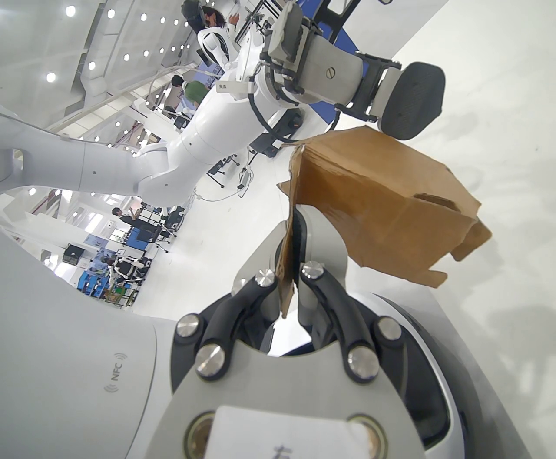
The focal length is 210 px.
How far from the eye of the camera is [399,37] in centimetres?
181.0

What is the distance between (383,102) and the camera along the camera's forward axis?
177 mm

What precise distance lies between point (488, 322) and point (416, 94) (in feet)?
0.765

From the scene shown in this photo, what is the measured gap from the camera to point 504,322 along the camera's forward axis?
0.190 metres

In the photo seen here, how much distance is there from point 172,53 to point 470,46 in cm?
799.9

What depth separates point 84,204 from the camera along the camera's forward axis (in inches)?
183.20

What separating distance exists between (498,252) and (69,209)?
6.796 metres

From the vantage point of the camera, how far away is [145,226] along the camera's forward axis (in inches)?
186.72

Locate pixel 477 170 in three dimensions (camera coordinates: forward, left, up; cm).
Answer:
(26.9, -25.8, 6.2)

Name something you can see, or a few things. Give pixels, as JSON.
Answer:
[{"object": "carton", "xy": [382, 196]}]

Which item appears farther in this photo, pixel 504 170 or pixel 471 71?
pixel 471 71

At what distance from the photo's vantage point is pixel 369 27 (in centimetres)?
238.7

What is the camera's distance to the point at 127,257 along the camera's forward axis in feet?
15.607

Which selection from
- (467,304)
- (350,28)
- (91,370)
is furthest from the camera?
(350,28)

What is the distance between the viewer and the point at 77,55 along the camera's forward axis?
143.46 inches

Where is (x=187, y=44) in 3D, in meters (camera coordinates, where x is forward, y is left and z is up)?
(5.948, 2.907, 5.204)

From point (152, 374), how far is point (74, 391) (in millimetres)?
71

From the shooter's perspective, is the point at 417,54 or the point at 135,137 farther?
the point at 135,137
